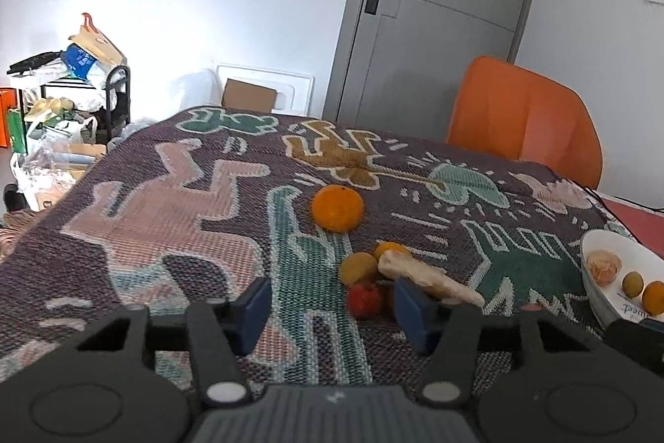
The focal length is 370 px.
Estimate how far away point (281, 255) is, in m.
0.26
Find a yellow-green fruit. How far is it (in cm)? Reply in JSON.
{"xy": [357, 268], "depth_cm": 24.4}
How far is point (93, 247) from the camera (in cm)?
21.7
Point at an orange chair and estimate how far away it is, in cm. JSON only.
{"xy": [527, 120], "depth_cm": 81.8}
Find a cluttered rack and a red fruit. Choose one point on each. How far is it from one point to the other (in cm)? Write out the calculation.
Cluttered rack: pixel (68, 99), depth ~ 139.0 cm
Red fruit: pixel (366, 299), depth ~ 22.4 cm
Difference in the image plane ~ 142.5 cm
Depth difference = 139.0 - 22.4 = 116.6 cm
Total distance = sqrt(difference in the image plane**2 + depth difference**2) = sqrt(142.5**2 + 116.6**2) = 184.1 cm
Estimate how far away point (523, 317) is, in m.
0.09
